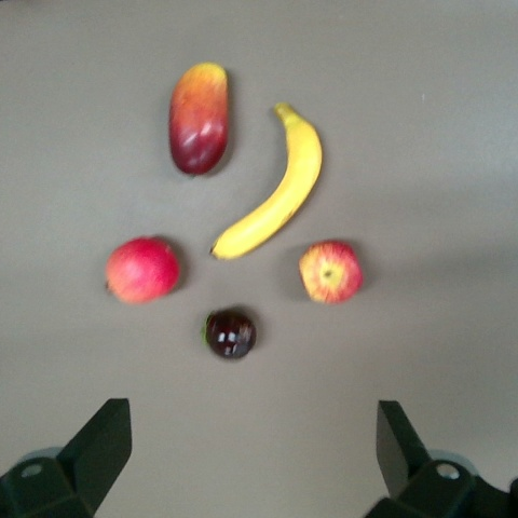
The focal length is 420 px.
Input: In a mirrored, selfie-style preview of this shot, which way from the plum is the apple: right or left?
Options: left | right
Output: left
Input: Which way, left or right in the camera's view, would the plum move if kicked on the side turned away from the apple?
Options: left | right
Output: right
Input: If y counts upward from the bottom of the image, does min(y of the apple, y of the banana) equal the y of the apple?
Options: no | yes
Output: yes
